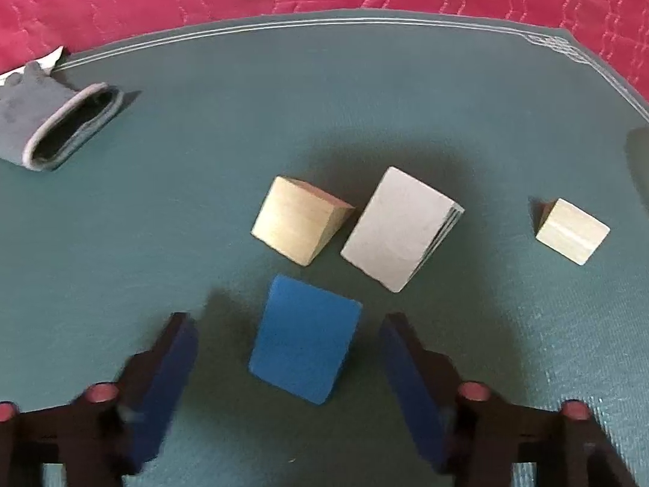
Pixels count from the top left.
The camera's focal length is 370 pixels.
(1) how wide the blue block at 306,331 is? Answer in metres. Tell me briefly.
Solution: About 0.03 m across.
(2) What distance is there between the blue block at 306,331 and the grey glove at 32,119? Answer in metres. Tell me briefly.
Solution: Roughly 0.25 m.
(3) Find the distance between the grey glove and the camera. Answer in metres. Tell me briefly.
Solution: Roughly 0.22 m.
